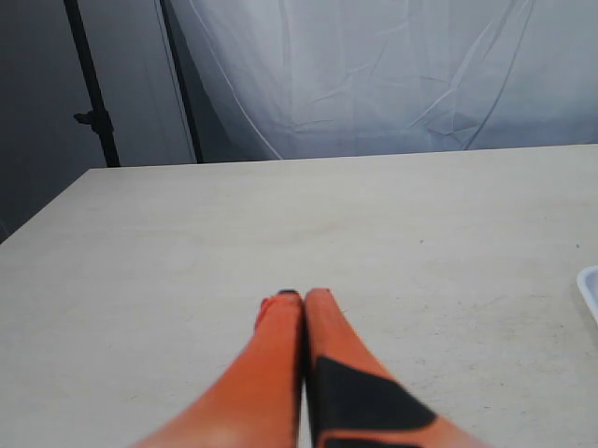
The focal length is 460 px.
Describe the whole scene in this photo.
A pale, mostly bare tabletop fills most of the view, with wrinkled light sheeting and a dark pole behind it. Orange-red and black gripper fingers reach in from the bottom edge, with a bit of red showing beside them. Part of a whitish object with a raised rim is cut off at the right edge.
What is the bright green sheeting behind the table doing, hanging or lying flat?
It's hanging, but it's pale bluish-grey, not bright green.
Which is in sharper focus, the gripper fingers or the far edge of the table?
The far edge of the table
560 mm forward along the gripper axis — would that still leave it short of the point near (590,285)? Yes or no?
No
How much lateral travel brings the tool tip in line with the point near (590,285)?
Right: 257 mm
